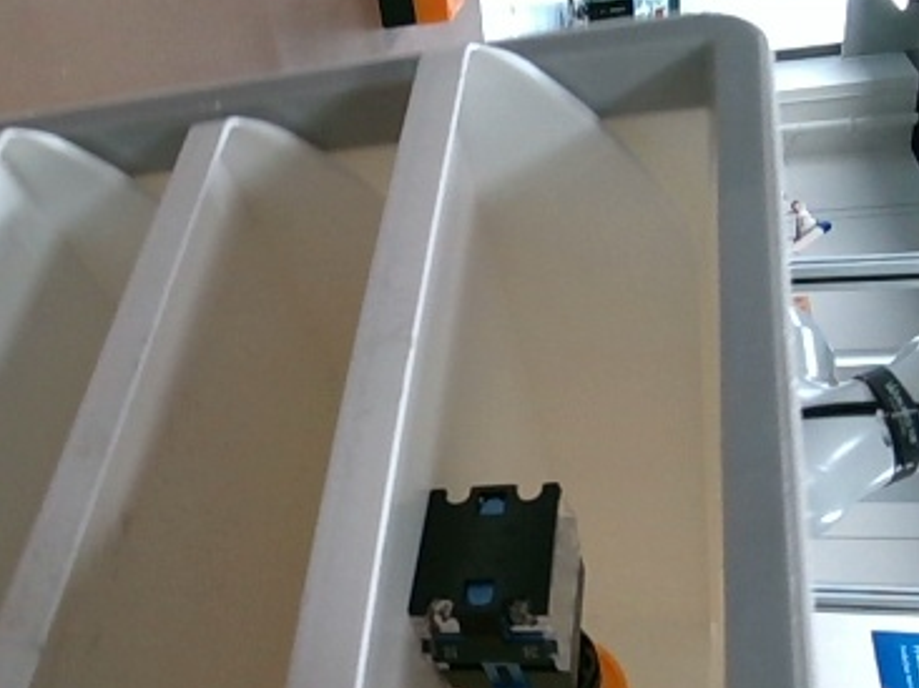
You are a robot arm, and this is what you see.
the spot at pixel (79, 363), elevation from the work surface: 0.10 metres
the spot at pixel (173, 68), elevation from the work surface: 0.00 metres
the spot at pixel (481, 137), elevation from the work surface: 0.22 metres
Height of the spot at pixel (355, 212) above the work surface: 0.18 metres
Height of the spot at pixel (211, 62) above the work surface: 0.00 metres
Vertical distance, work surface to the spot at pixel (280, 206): 0.16 metres
